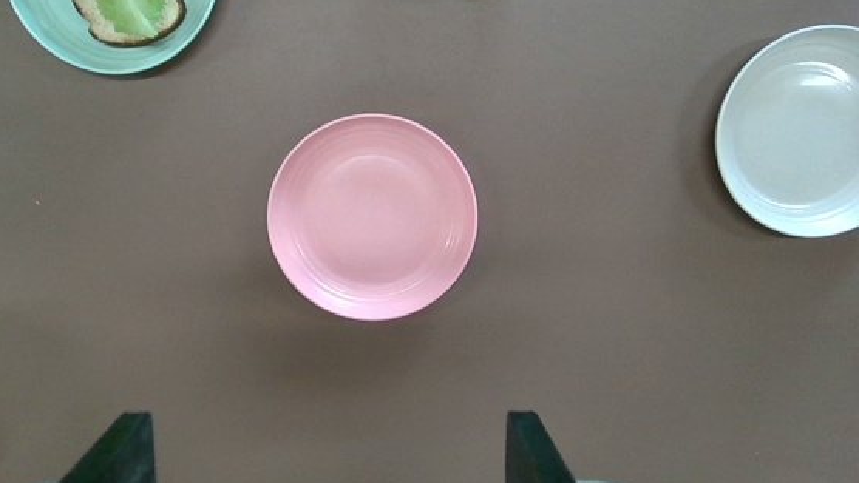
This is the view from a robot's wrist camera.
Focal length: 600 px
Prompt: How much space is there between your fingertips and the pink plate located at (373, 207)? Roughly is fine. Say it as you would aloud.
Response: Seventeen inches

